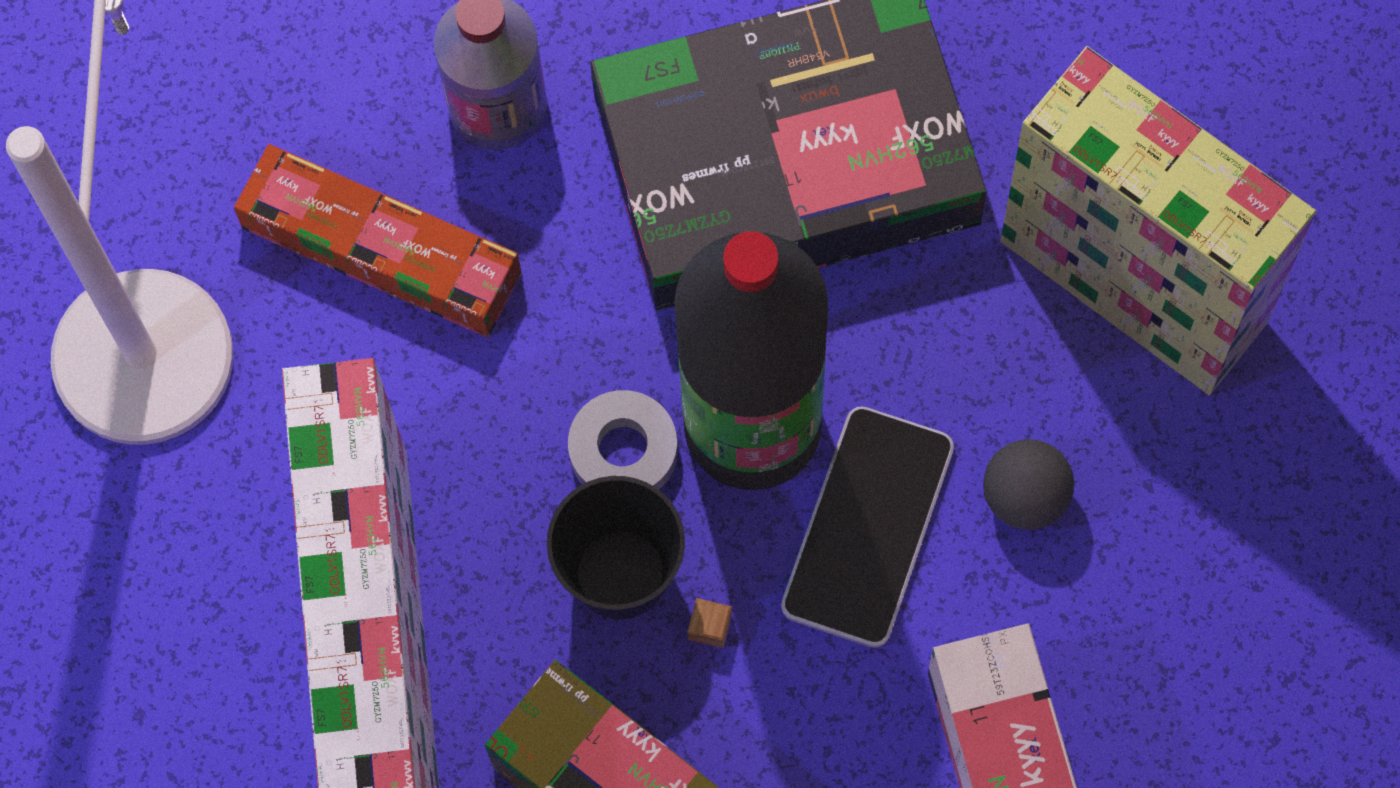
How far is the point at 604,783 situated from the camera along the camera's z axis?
79.84 inches

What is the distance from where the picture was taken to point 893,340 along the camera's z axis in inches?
86.07

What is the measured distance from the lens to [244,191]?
2182 mm

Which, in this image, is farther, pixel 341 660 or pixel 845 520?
pixel 845 520

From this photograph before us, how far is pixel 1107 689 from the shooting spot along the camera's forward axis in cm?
211.4

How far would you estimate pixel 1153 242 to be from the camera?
2.023 metres

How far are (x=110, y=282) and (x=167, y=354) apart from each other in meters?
0.151

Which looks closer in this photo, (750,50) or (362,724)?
(362,724)

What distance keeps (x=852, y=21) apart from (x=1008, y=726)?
47.2 cm

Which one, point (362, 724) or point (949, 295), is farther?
point (949, 295)

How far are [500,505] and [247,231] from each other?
0.823 ft

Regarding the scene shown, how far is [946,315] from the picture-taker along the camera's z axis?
2.191 metres

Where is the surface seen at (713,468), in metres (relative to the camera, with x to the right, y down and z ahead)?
(0.008, 0.047, 2.139)

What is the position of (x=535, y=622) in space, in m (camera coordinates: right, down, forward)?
(-0.103, 0.143, 2.134)

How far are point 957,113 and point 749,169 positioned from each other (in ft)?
0.452

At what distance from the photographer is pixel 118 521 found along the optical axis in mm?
2159

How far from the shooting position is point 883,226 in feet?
7.087

